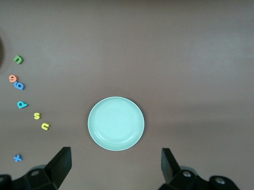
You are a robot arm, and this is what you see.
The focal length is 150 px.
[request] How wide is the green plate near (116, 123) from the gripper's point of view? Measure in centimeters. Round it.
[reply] 20
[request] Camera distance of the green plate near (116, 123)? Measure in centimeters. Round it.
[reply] 56
